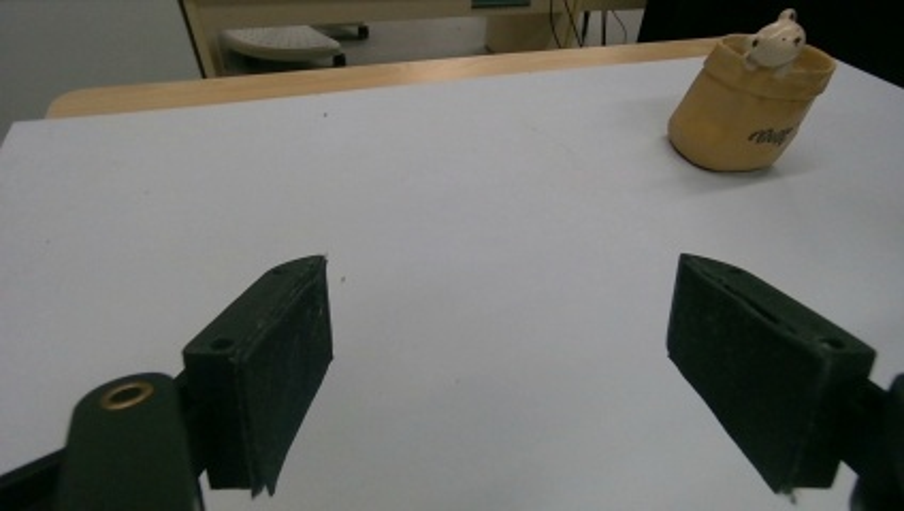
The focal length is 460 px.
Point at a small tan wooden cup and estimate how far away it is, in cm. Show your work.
Location: (738, 113)
Endpoints: (700, 73), (795, 130)
Apparent span = sqrt((795 - 700)^2 + (130 - 73)^2) = 111 px
Real span ≈ 7.6 cm
Depth = focal length * real span / apparent span = 460 * 7.6 / 111 = 31.5 cm
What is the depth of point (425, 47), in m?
2.027
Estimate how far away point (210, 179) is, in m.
0.290
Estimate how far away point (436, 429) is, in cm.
18.6
